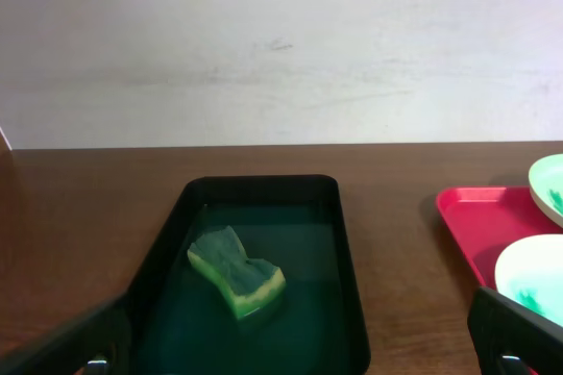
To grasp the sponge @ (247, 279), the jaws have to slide left.
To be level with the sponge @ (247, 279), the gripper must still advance 0.17 m.
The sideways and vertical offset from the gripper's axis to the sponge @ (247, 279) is 0.05 m to the left and 0.13 m down.
